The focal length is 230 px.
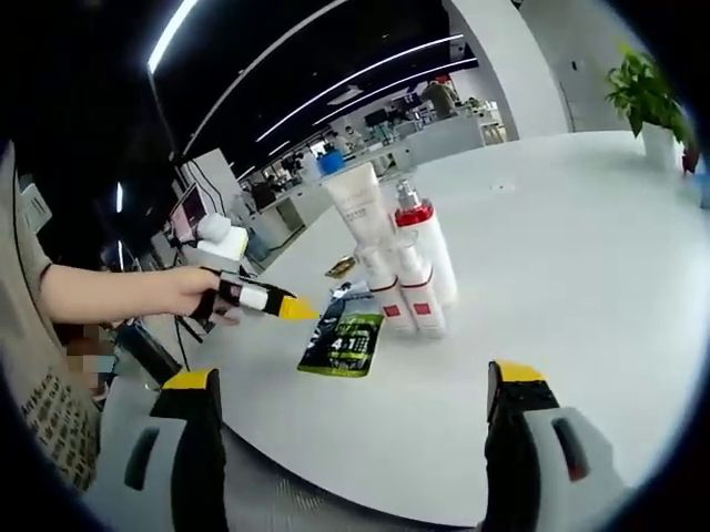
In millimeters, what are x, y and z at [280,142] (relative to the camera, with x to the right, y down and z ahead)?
(-1665, -2788, 4602)

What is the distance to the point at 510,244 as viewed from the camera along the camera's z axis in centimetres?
28.9

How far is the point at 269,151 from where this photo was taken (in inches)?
181.21

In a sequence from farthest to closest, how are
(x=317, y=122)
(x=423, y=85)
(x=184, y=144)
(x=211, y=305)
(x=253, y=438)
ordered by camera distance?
(x=317, y=122), (x=423, y=85), (x=184, y=144), (x=211, y=305), (x=253, y=438)

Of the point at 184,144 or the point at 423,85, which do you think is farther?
the point at 423,85

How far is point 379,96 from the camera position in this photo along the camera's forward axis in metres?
4.121

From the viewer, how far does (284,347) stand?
1.127 feet

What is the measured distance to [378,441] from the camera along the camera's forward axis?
0.163m

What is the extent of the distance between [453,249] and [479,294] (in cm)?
11.7

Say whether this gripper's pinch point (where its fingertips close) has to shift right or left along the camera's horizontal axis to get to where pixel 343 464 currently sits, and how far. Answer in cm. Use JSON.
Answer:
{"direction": "left", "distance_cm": 2.0}

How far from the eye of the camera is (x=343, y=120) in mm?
4611

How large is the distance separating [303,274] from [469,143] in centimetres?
101.1

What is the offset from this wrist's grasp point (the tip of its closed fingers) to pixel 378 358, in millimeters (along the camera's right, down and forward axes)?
(17, 50, 121)

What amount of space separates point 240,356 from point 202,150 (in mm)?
4655

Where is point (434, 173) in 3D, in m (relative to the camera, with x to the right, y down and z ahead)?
(0.296, -0.336, 0.775)

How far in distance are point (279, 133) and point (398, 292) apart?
18.055 feet

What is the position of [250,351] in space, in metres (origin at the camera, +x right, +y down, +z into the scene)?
(-0.187, 0.158, 0.374)

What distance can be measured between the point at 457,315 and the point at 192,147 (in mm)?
4669

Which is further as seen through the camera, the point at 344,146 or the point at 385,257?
the point at 344,146

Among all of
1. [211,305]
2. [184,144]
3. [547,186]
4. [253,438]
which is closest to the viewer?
[253,438]

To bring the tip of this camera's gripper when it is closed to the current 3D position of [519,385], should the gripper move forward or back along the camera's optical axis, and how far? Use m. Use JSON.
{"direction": "back", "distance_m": 0.062}

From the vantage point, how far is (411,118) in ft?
12.611

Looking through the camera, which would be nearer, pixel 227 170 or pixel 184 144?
pixel 184 144

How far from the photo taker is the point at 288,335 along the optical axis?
0.367 m

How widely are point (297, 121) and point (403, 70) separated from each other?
260.6 centimetres

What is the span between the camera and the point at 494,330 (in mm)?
202

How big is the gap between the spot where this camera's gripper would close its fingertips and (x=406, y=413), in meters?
0.100
